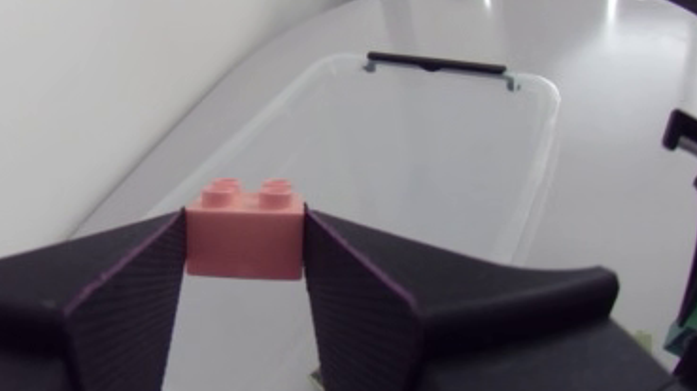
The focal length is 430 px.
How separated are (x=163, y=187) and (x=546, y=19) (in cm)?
68.1

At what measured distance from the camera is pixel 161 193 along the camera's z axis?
1.716 ft

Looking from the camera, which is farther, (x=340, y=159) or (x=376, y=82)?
(x=340, y=159)

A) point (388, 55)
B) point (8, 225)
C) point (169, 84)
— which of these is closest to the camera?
point (388, 55)

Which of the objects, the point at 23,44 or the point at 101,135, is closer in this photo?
the point at 23,44

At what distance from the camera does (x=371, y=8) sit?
32.78 inches

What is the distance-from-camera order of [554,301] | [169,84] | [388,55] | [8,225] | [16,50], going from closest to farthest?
[554,301] → [388,55] → [16,50] → [8,225] → [169,84]

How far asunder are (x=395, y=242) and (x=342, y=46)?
2.310 ft

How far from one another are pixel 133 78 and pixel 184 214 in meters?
0.568

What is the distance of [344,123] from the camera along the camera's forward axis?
34.4cm

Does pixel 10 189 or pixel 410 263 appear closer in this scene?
pixel 410 263

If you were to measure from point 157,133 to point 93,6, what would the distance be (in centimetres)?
22.9

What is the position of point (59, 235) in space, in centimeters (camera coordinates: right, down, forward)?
(-38.1, 7.1, 48.4)

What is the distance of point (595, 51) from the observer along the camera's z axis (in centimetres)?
56.1

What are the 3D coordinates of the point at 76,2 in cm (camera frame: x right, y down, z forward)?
(-35.5, -24.8, 43.9)

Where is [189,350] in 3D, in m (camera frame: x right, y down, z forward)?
(-0.135, 0.147, 0.356)

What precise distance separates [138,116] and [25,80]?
0.200m

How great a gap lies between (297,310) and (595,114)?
0.416 metres

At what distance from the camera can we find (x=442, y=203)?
40.0 centimetres

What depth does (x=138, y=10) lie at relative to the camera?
54.1cm

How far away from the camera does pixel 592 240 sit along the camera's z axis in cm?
36.0

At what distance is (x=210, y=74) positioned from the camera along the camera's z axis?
0.720 m

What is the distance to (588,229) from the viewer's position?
0.369m
